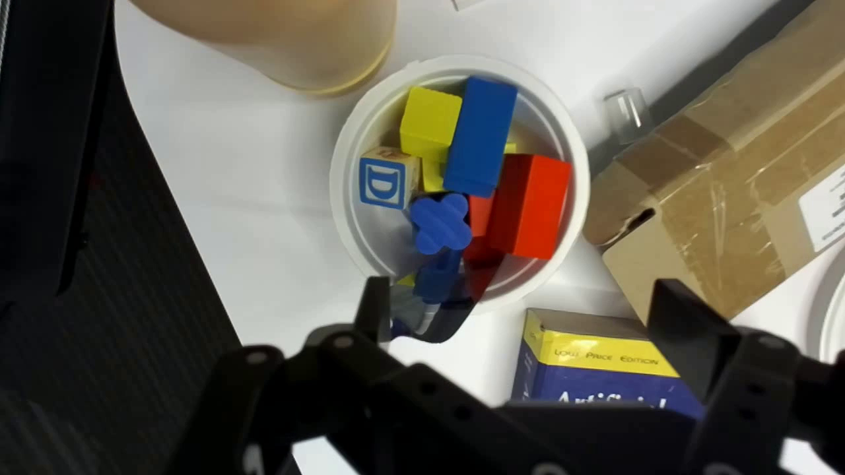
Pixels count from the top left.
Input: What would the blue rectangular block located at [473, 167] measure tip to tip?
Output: About 6.3 cm.
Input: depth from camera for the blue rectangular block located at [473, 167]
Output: About 26.2 cm.
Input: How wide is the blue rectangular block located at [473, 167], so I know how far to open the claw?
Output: About 2.8 cm.
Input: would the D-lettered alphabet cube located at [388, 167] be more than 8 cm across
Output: No.
